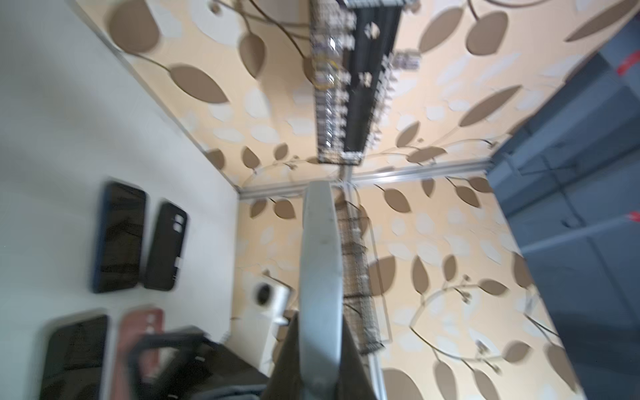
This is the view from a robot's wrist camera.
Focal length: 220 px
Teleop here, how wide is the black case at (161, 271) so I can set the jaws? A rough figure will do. The real-world width of the black case at (161, 271) is close to 6 cm.
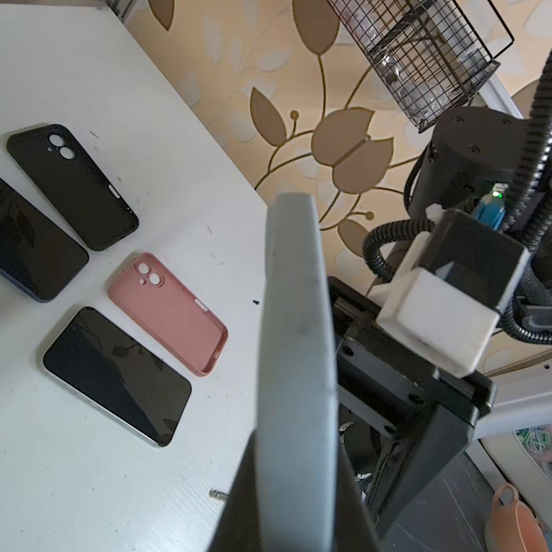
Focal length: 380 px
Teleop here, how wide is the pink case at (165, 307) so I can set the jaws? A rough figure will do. The real-world width of the pink case at (165, 307) is close to 7 cm.
